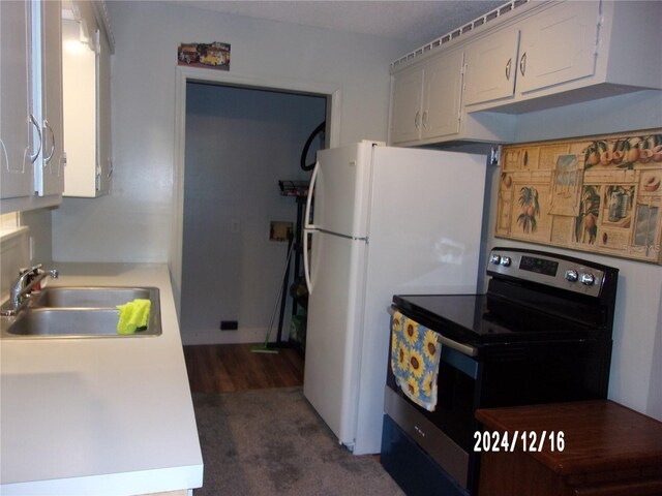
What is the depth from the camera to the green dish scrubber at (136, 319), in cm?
190.7
